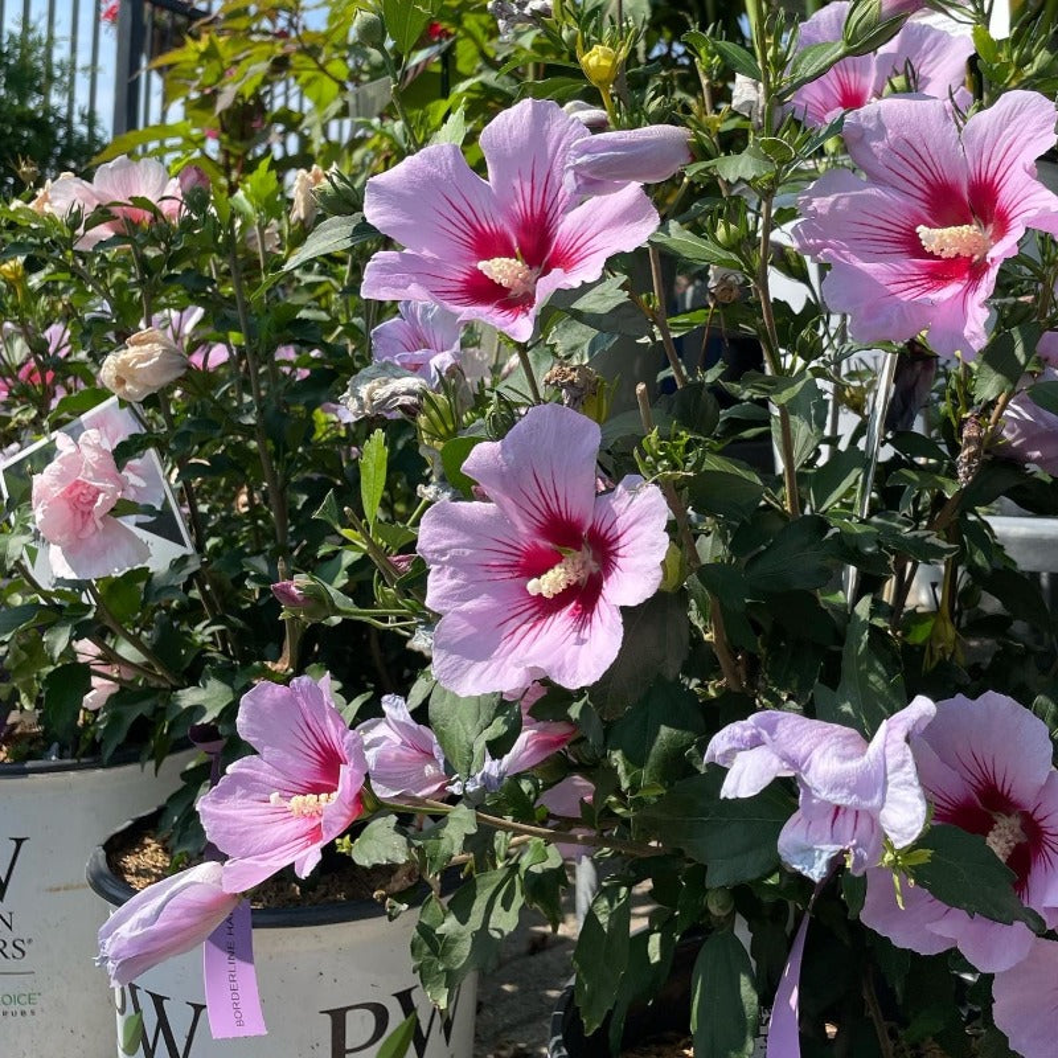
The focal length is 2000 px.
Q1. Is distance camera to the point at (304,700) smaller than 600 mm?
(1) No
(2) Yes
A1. 1

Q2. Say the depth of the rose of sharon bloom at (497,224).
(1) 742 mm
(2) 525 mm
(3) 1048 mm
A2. 1

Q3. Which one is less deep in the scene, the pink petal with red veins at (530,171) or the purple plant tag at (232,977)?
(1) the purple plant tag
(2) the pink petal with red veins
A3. 2

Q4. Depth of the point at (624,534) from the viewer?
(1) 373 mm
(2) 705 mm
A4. 2

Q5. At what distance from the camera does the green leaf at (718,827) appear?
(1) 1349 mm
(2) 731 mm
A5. 2

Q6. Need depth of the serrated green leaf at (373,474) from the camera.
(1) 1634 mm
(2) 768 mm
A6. 2

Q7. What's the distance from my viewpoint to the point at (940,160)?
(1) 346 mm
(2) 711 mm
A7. 2

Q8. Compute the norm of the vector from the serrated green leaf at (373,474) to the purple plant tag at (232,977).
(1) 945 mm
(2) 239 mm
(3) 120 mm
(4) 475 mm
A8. 2

